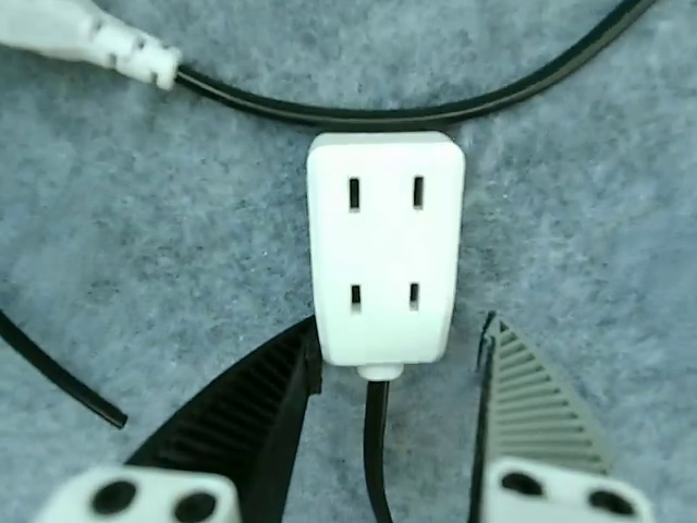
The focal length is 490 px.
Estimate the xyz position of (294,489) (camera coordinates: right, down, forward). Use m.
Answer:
(-0.017, 0.073, 0.158)

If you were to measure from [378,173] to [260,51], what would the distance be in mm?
35

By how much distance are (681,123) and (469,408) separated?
8.8 centimetres

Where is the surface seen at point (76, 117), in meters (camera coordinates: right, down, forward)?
(-0.059, -0.031, 0.106)

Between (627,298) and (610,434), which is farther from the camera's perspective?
(610,434)

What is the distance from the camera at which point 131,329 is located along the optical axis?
131mm

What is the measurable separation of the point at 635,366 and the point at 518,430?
0.067 meters

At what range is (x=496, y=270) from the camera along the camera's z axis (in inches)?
4.76

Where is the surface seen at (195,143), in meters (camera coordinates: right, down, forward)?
(-0.034, -0.026, 0.108)

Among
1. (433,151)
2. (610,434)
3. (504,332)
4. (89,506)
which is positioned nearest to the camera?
(89,506)

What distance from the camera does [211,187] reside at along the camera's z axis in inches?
4.45

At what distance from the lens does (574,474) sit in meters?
0.075

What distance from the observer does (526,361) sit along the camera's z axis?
104 mm

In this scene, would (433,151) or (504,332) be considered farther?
(504,332)

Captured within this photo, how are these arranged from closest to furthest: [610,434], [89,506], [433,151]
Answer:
1. [89,506]
2. [433,151]
3. [610,434]

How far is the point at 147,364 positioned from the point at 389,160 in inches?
3.58

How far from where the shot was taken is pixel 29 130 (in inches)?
4.25

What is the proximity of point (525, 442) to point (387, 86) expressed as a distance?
0.073m

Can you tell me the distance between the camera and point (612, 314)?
12.6 cm

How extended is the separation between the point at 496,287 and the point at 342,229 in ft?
0.157

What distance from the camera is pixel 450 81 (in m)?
0.101

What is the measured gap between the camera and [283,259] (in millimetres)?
121

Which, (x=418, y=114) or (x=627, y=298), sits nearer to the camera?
(x=418, y=114)
